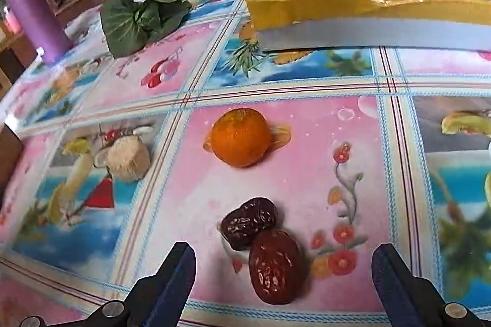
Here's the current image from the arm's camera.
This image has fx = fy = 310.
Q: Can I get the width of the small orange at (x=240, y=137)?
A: I'd put it at 3.2 centimeters.
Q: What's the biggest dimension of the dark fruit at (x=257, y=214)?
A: I'd guess 2.7 centimeters.
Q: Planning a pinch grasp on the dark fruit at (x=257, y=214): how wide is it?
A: My estimate is 1.5 centimeters.
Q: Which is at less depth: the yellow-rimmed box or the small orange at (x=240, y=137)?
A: It's the small orange.
